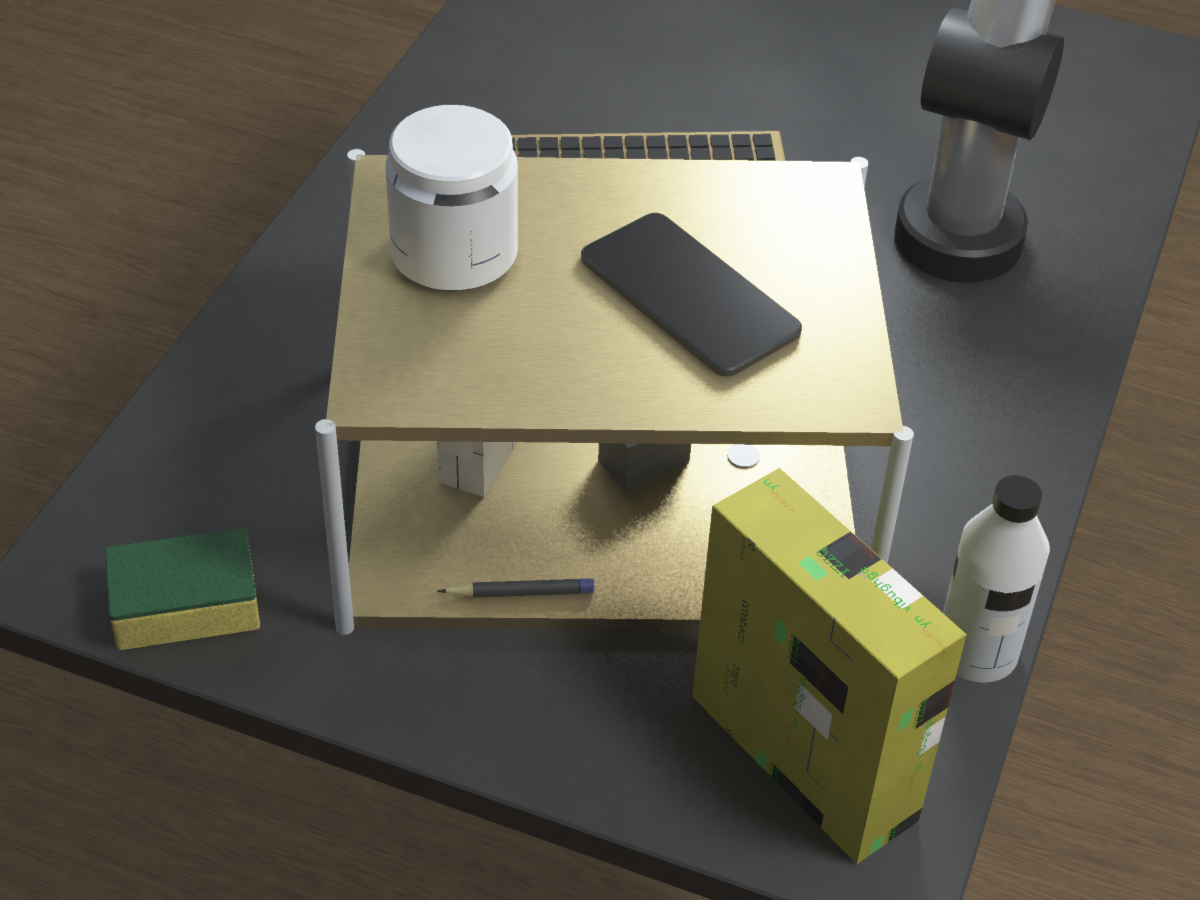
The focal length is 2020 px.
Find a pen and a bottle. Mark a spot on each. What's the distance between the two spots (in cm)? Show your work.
Pen: pixel (524, 588), depth ≈ 142.4 cm
Bottle: pixel (998, 579), depth ≈ 132.7 cm
Difference across the image ≈ 31.5 cm
Depth difference = 142.4 - 132.7 = 9.7 cm
Distance = sqrt(difference across the image^2 + depth difference^2) = sqrt(31.5^2 + 9.7^2) = 33.0 cm
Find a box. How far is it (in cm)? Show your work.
Position in the image: (823, 662)
Opposite edges: (708, 545), (931, 769)
Size in the image = sqrt((931 - 708)^2 + (769 - 545)^2) = 316 px
Physical size ≈ 19.8 cm
Depth = focal length * physical size / size in the image = 2020 * 19.8 / 316 = 126.6 cm
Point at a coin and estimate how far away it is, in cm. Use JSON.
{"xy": [743, 455], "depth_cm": 153.0}
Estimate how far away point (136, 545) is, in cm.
141.8
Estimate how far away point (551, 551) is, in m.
1.46
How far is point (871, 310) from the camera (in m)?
1.37
